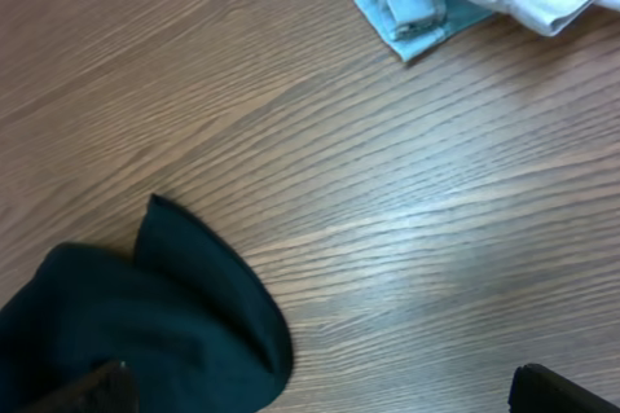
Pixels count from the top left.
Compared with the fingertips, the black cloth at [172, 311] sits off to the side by 13 centimeters left.
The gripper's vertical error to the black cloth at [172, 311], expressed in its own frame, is 14 centimeters down.
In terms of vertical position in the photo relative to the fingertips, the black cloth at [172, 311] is further up.
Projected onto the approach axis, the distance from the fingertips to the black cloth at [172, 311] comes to 23 centimeters.
